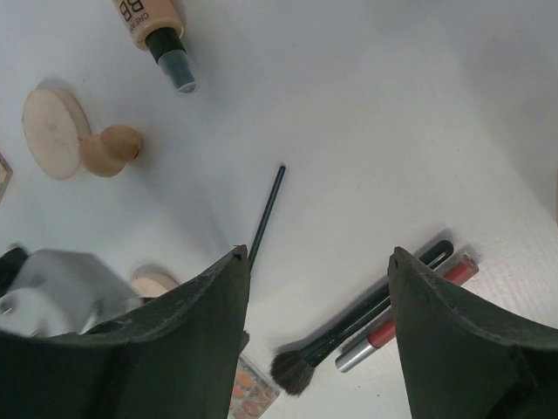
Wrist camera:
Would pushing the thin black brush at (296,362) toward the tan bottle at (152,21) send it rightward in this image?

no

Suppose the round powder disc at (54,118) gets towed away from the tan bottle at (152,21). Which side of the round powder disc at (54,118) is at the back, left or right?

right

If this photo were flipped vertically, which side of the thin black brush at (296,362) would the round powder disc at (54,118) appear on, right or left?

left

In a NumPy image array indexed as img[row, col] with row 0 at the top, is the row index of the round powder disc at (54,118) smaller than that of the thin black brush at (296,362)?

yes

